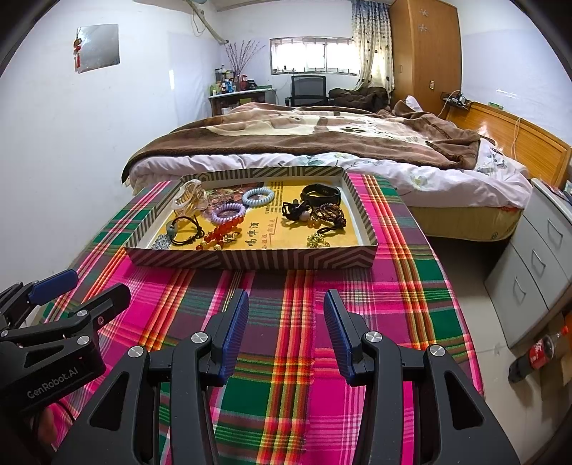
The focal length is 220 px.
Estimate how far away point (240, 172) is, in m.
0.411
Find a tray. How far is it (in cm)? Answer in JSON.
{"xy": [360, 255], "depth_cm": 23.0}
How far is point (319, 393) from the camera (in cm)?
14.2
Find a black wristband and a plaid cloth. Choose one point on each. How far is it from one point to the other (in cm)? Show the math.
Black wristband: pixel (330, 192), depth ≈ 35.8 cm
Plaid cloth: pixel (286, 407), depth ≈ 13.5 cm
Offset across the image ≈ 22.2 cm
Depth offset = 35.8 − 13.5 = 22.3 cm
Total distance = √(offset across the image² + depth offset²) = √(22.2² + 22.3²) = 31.5 cm
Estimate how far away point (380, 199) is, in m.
0.365
